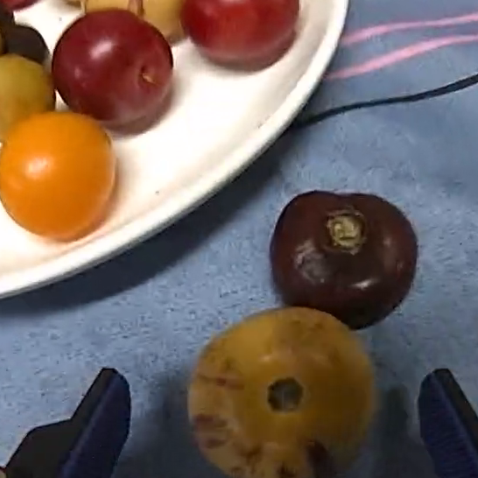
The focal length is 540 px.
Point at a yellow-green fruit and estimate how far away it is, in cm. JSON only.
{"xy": [284, 386], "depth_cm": 11.7}
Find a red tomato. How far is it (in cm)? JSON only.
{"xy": [240, 10], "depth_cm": 16.1}
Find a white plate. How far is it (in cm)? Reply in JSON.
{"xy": [221, 122], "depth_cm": 17.4}
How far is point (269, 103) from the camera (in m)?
0.162
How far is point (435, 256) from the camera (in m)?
0.159
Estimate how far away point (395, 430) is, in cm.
13.7
